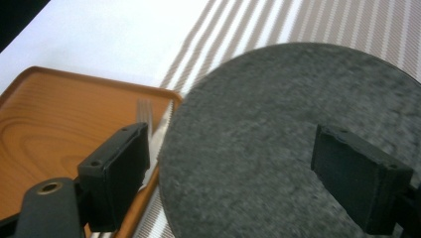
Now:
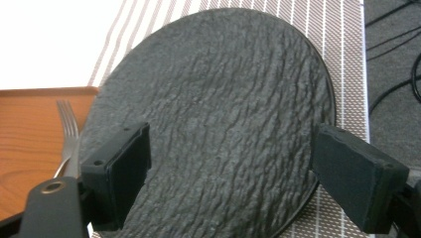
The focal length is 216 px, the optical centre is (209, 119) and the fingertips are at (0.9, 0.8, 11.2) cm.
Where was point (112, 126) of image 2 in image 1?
[193, 137]
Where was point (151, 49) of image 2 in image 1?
[242, 67]
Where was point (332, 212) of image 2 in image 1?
out of view
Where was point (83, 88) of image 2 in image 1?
[159, 90]
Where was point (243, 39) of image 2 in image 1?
[349, 79]
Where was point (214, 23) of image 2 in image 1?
[317, 56]
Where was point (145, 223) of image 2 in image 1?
out of view
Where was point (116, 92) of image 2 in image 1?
[200, 103]
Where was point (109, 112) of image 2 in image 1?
[191, 122]
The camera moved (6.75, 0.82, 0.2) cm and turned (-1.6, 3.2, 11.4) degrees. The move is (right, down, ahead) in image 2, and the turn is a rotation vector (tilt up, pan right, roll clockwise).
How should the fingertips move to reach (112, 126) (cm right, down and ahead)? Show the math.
Same point in image 1: (193, 137)
Lens distortion: small
Corrected for the turn = (193, 137) rotated by (1.6, -3.2, -11.4) degrees = (184, 135)
Parallax in x = 184 - 112 = 72 px
Pixels from centre = 184 - 209 = -25 px
Depth = (focal length * move right - pixels from centre * move ahead) / parallax = (216 * 6.75 - (-25) * 0.2) / 72 = (1458 - (-5)) / 72 = 1463 / 72 = 20.3 cm
Right of the camera = (x - centre x) * depth / focal length = (112 - 209) * 20.3 / 216 = -9.1 cm
Down from the camera = (y - centre y) * depth / focal length = (126 - 119) * 20.3 / 216 = 0.7 cm
From the fingertips = (right, down, depth) - fingertips = (-9.1, 0.7, 20.3) - (0.9, 0.8, 11.2) = (-10.0, -0.1, 9.1) cm
Between the fingers? no
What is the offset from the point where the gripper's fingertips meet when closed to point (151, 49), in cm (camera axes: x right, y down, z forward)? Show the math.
Same point in image 1: (242, 67)
Lens distortion: small
Corrected for the turn = (242, 67) rotated by (1.6, -3.2, -11.4) degrees = (219, 57)
Parallax in x = 219 - 151 = 68 px
Pixels from centre = 219 - 209 = 10 px
Depth = (focal length * move right - pixels from centre * move ahead) / parallax = (216 * 6.75 - 10 * 0.2) / 68 = (1458 - 2) / 68 = 1456 / 68 = 21.4 cm
Right of the camera = (x - centre x) * depth / focal length = (151 - 209) * 21.4 / 216 = -5.7 cm
Down from the camera = (y - centre y) * depth / focal length = (49 - 119) * 21.4 / 216 = -6.9 cm
From the fingertips = (right, down, depth) - fingertips = (-5.7, -6.9, 21.4) - (0.9, 0.8, 11.2) = (-6.6, -7.7, 10.2) cm
Between the fingers? no
